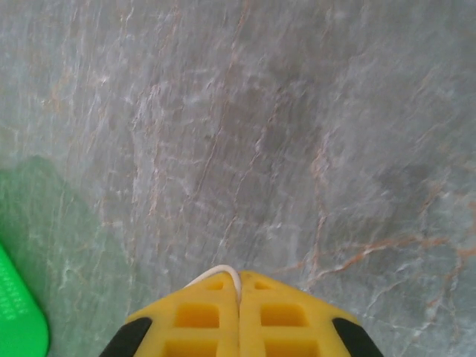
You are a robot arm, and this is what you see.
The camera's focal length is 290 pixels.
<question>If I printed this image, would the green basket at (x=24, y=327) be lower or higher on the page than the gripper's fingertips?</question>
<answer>Lower</answer>
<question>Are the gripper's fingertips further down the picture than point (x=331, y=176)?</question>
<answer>Yes</answer>
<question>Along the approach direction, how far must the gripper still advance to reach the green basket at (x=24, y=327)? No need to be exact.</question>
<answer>11 cm</answer>
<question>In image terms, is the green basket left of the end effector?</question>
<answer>Yes</answer>
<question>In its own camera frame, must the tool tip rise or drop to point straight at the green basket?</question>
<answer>Down</answer>
